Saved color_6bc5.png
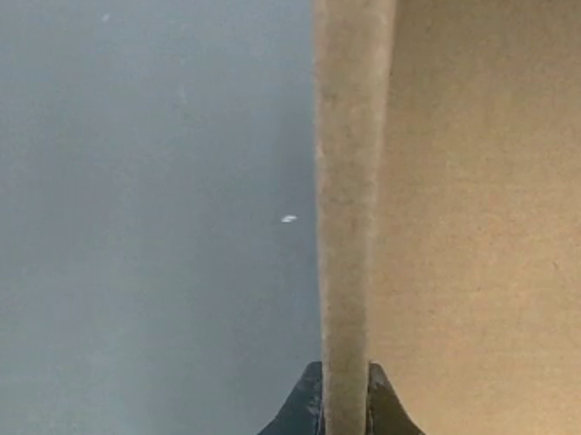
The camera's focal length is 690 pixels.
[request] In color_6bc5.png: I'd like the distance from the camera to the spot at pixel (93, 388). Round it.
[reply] 22 centimetres
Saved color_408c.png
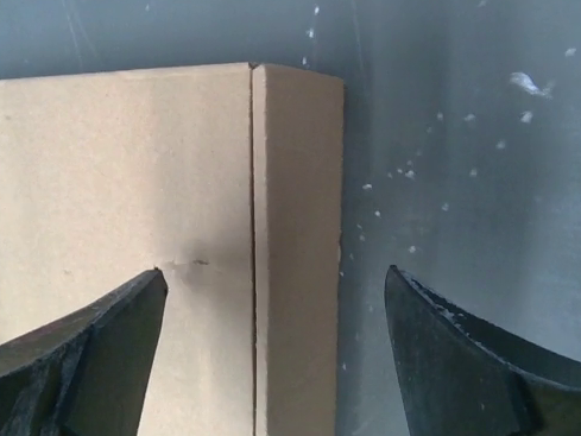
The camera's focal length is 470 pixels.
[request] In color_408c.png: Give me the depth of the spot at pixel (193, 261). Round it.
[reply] 15 centimetres
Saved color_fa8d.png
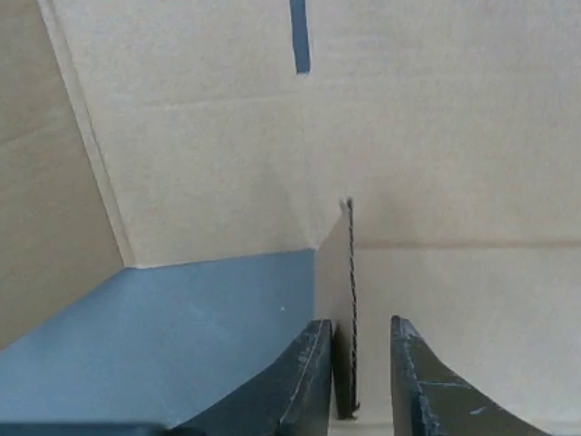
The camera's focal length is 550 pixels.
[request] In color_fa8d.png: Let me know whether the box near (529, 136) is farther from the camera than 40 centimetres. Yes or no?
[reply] no
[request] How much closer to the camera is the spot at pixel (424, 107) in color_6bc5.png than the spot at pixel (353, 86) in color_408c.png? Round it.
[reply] 5 centimetres
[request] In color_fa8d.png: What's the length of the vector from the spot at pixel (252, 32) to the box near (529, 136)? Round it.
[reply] 9 centimetres
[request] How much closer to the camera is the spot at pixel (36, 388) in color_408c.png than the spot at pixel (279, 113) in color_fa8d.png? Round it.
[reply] 10 centimetres
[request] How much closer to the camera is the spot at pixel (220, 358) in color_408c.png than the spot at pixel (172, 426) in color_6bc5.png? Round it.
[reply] 6 centimetres
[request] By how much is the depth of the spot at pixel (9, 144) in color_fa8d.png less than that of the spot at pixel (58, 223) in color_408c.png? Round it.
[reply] 3 centimetres
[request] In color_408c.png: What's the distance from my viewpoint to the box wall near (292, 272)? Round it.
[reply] 16 centimetres
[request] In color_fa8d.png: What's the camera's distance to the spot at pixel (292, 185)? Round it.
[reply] 18 centimetres
